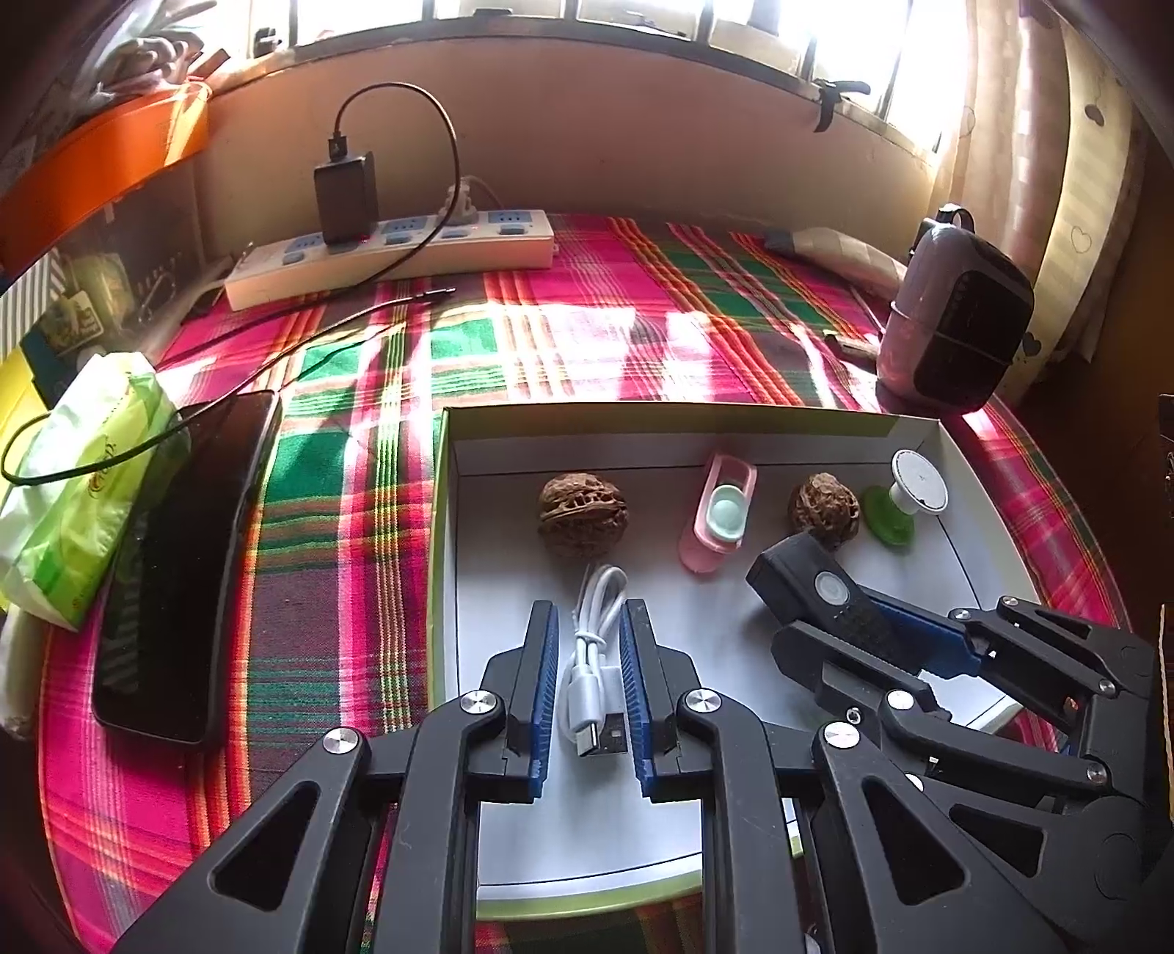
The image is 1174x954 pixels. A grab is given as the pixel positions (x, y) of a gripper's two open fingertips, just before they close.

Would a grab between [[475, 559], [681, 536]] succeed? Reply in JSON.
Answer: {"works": false, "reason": "blocked"}

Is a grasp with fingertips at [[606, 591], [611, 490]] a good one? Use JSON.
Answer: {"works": true}

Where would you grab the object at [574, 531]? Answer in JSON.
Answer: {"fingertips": [[508, 556], [643, 513]]}

